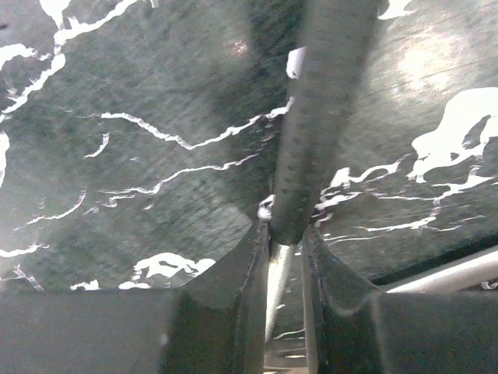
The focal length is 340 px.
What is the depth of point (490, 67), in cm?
10.0
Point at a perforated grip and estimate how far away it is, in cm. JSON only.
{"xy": [341, 19], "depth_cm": 9.0}
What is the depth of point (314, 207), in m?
0.137
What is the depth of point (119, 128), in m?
0.121
